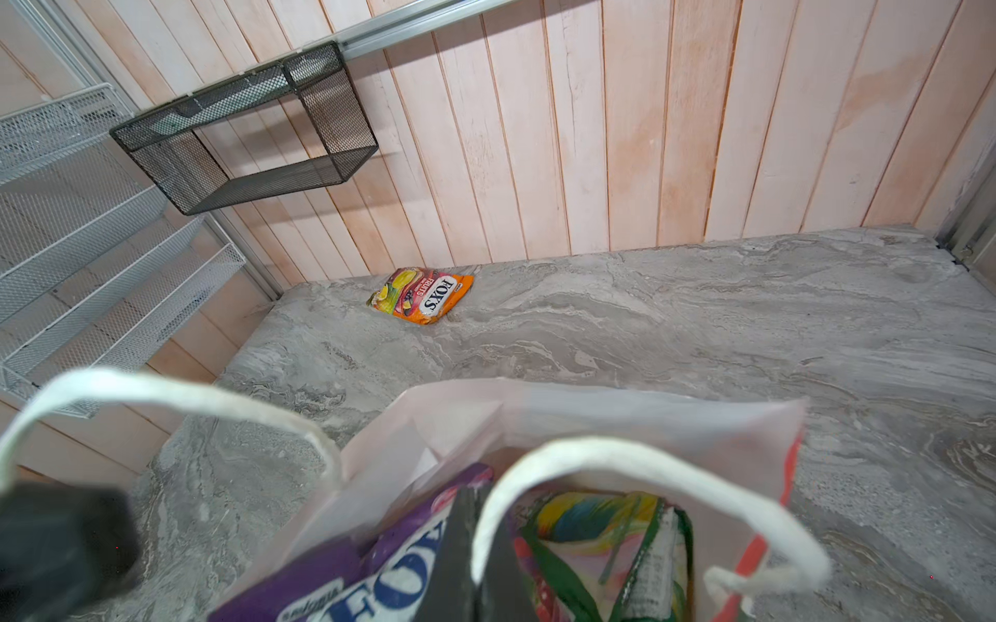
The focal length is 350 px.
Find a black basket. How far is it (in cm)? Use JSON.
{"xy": [161, 141], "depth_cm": 50.0}
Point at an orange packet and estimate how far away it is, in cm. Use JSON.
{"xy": [420, 294], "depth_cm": 59.7}
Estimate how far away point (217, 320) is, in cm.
75.6
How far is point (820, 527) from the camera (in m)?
0.287
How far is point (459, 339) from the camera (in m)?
0.556
